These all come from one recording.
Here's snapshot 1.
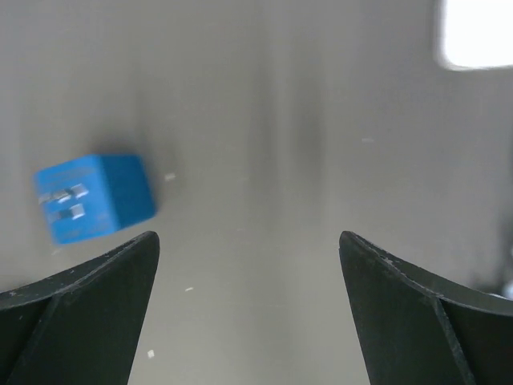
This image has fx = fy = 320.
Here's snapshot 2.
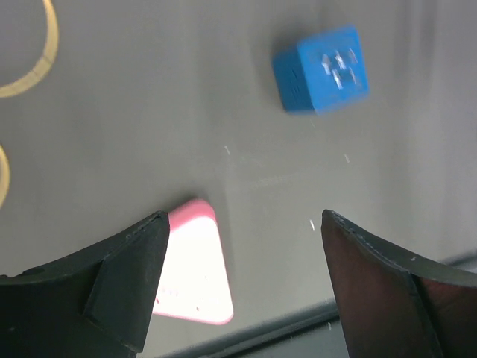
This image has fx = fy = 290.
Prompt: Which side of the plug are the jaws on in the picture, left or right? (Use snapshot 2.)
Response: left

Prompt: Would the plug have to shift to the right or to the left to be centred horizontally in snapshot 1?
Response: right

